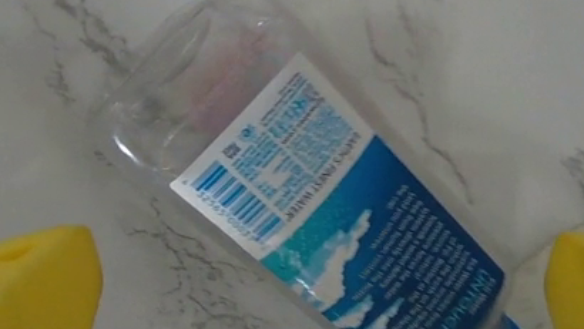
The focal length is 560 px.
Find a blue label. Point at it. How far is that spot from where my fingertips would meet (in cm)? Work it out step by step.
Where the fingertips would meet: pixel (322, 258), depth ≈ 9.5 cm
Blue label: pixel (381, 258), depth ≈ 13.5 cm
Forward = object depth - fingertip depth = 13.5 - 9.5 = 4.0 cm
Right of the fingertips ≈ 1.5 cm
Down from the fingertips ≈ 1.3 cm
Straight-line distance = sqrt(forward^2 + right^2 + down^2) = sqrt(4.0^2 + 1.5^2 + 1.3^2) = 4.5 cm
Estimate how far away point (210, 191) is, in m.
0.12
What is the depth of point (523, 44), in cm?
21.5
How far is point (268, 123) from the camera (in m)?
0.12
